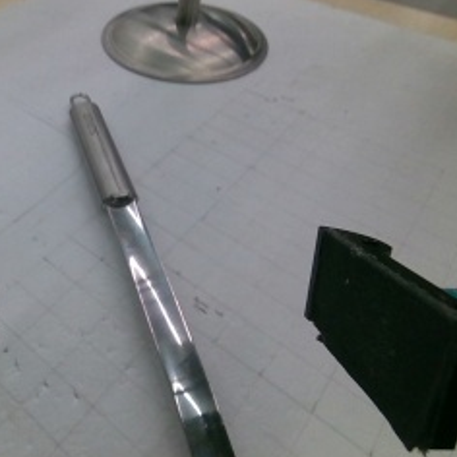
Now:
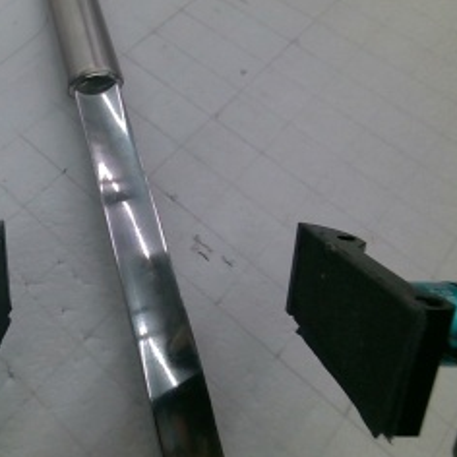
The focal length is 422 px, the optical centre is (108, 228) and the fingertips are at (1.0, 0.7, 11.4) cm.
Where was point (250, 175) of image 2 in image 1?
[229, 255]
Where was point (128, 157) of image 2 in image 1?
[146, 247]
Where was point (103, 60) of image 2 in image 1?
[123, 186]
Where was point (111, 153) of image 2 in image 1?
[134, 245]
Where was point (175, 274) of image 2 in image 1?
[186, 325]
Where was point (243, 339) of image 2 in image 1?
[235, 365]
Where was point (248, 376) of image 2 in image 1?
[250, 407]
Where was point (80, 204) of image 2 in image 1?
[114, 280]
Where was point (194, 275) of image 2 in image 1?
[197, 324]
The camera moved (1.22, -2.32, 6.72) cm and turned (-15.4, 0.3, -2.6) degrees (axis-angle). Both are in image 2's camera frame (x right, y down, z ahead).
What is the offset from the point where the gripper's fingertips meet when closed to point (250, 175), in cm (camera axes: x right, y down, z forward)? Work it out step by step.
Same point in image 1: (229, 255)
Lens distortion: small
Corrected for the turn = (229, 255) rotated by (15.4, -0.3, 2.6) degrees = (230, 146)
Parallax in y = 146 - 175 = -29 px
Pixels from centre = 146 - 228 = -82 px
Depth = (focal length × move down - pixels from centre × move ahead) / parallax = (422 × (-2.32) - (-82) × 6.72) / (-29) = (-979.04 - (-551.04)) / (-29) = -428 / (-29) = 14.8 cm
Right of the camera = (x - centre x) × depth / focal length = (250 - 108) × 14.8 / 422 = 5.0 cm
Down from the camera = (y - centre y) × depth / focal length = (175 - 228) × 14.8 / 422 = -1.9 cm
Offset = (right, down, depth) - fingertips = (5.0, -1.9, 14.8) - (1.0, 0.7, 11.4) = (4.0, -2.6, 3.4) cm
If I closed now, would that point be between the fingertips? no
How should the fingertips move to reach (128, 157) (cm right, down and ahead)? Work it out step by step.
Same point in image 1: (146, 247)
Lens distortion: small
Corrected for the turn = (146, 247) rotated by (15.4, -0.3, 2.6) degrees = (146, 134)
Parallax in y = 134 - 157 = -23 px
Pixels from centre = 134 - 228 = -94 px
Depth = (focal length × move down - pixels from centre × move ahead) / parallax = (422 × (-2.32) - (-94) × 6.72) / (-23) = (-979.04 - (-631.68)) / (-23) = -347.36 / (-23) = 15.1 cm
Right of the camera = (x - centre x) × depth / focal length = (128 - 108) × 15.1 / 422 = 0.7 cm
Down from the camera = (y - centre y) × depth / focal length = (157 - 228) × 15.1 / 422 = -2.5 cm
Offset = (right, down, depth) - fingertips = (0.7, -2.5, 15.1) - (1.0, 0.7, 11.4) = (-0.3, -3.2, 3.7) cm
If I closed now, would that point be between the fingertips? no
